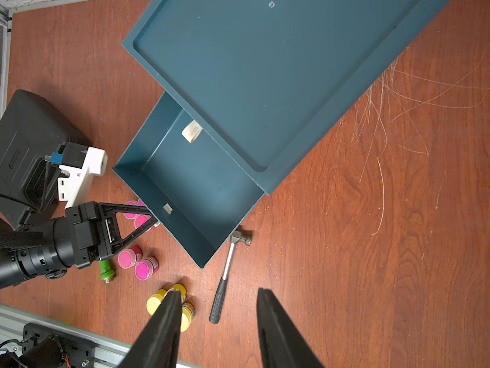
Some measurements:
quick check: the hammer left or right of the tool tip Going by the photo, right.
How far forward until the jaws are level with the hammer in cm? It's 23.1cm.
